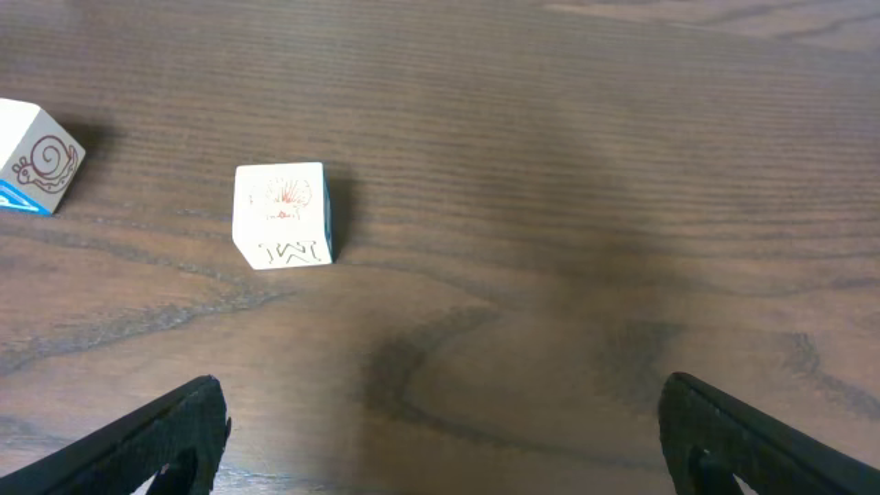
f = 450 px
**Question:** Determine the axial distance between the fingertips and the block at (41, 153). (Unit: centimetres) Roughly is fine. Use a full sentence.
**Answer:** Only counting the approach direction, the block at (41, 153) is forward of the fingertip plane by 9 centimetres.

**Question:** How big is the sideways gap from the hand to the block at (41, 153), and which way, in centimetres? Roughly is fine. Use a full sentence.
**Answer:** The sideways correction needed to align the end effector with the block at (41, 153) is 14 centimetres to the left.

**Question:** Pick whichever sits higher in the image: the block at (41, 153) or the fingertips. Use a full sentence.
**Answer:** In the image, the block at (41, 153) appears higher than the fingertips.

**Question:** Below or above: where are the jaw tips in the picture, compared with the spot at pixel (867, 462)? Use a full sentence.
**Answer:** The jaw tips appear above the spot at pixel (867, 462) in the picture.

